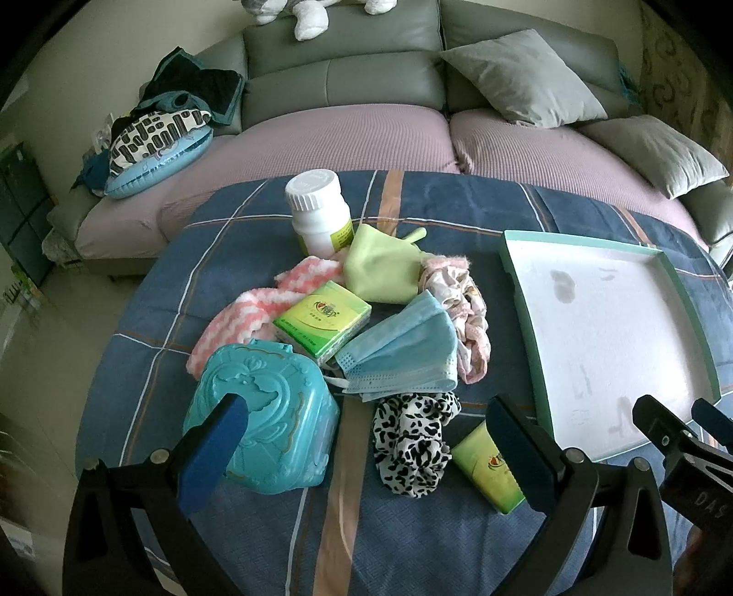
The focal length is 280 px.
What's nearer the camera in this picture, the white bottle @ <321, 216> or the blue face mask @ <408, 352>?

Should be the blue face mask.

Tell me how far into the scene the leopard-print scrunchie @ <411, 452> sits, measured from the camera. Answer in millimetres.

The depth is 149 mm.

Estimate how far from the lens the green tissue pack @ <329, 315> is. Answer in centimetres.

Roughly 20.1 cm from the viewpoint.

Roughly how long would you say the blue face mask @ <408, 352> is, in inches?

About 3.1 in, I think.

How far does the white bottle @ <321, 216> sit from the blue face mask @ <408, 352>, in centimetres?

I'd say 14.0 cm.

